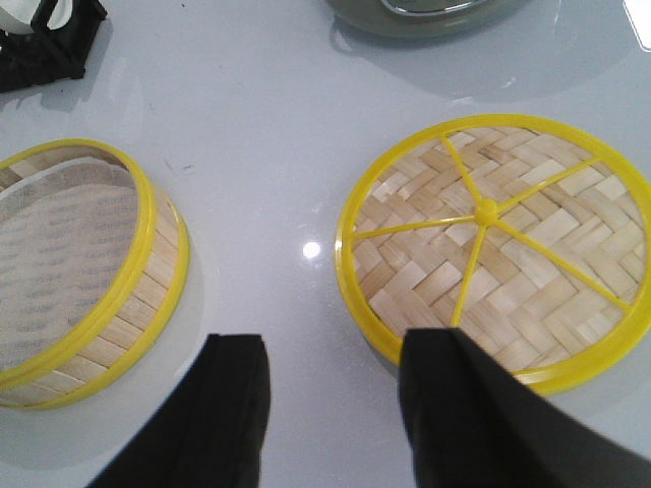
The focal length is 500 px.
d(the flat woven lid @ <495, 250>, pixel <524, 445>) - 0.269 meters
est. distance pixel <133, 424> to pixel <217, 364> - 0.318 meters
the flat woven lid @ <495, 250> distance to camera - 0.324 meters
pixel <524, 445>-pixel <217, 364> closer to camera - pixel <524, 445>
